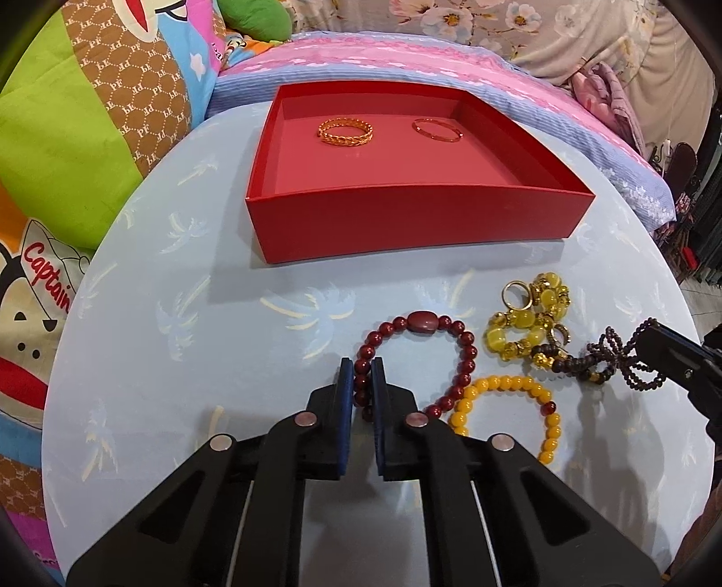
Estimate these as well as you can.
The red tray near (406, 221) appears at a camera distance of 0.147 m.
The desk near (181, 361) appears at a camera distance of 0.123 m.
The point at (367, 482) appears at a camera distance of 0.100 m.
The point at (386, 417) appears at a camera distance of 0.080 m.
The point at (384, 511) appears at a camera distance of 0.093 m.
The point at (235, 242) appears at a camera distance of 0.170 m.
